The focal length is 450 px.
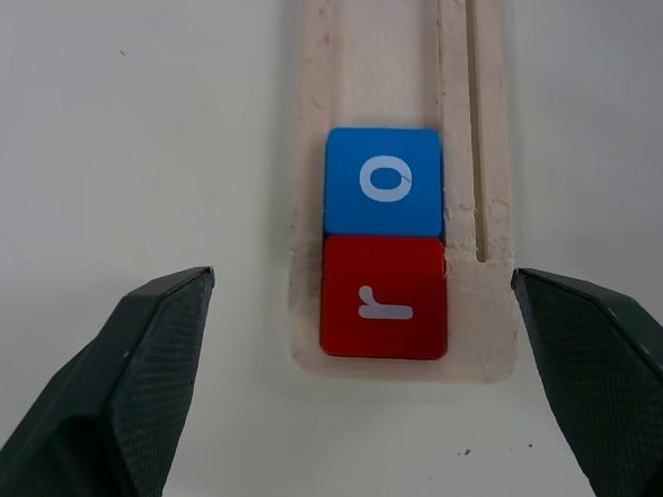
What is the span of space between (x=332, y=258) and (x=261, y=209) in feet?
0.12

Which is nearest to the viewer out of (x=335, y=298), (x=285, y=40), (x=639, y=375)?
(x=639, y=375)

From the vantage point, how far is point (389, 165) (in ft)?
0.38

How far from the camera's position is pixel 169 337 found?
75 millimetres

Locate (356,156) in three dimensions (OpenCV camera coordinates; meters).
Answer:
(0.007, -0.024, 0.116)

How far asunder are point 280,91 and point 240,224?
0.05 metres

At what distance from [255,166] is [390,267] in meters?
0.06

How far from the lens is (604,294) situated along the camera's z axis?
7.6 cm

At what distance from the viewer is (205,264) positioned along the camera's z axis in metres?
0.13

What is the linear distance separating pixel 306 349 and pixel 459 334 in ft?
0.13

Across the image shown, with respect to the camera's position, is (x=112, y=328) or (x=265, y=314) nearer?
(x=112, y=328)

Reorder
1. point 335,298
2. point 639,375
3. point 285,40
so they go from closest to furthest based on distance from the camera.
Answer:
point 639,375 < point 335,298 < point 285,40

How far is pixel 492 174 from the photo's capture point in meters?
0.12

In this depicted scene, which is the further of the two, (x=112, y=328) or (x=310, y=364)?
(x=310, y=364)

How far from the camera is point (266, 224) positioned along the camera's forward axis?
0.442ft

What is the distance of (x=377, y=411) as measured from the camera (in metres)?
0.12

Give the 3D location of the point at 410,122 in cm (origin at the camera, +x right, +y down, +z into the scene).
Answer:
(2.4, -3.8, 13.2)

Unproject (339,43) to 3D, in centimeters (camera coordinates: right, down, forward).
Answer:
(0.3, -6.5, 13.9)

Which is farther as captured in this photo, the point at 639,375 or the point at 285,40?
the point at 285,40

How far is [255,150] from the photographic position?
5.52 inches

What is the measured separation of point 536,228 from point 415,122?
4.8cm

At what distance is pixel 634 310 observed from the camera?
7.1 cm
